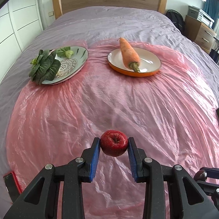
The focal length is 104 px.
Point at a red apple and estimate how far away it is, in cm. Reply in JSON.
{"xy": [114, 143], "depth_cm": 10.2}
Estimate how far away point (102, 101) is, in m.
0.216
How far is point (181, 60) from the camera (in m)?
0.282
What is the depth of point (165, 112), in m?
0.202
